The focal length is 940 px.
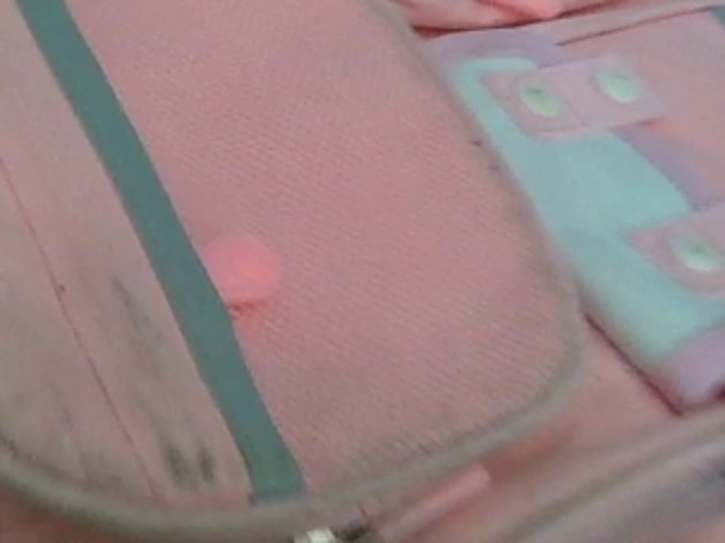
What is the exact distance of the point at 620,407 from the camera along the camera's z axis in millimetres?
213

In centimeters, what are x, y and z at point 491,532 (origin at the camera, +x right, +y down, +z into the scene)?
(2.4, 4.9, 17.6)

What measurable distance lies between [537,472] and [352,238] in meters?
0.063

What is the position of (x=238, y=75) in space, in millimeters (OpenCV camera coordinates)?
(-30, -47, 226)

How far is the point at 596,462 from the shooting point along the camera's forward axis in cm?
19.3

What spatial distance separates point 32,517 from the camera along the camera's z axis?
0.154 m

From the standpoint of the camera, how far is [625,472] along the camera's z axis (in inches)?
7.53

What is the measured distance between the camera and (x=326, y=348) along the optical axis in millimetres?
190

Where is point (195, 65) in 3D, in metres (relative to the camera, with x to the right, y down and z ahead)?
(-0.040, -0.049, 0.223)

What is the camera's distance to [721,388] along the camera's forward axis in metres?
0.218

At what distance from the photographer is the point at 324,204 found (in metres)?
0.211

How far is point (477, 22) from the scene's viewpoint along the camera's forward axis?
29.7 centimetres

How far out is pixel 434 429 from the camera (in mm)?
186
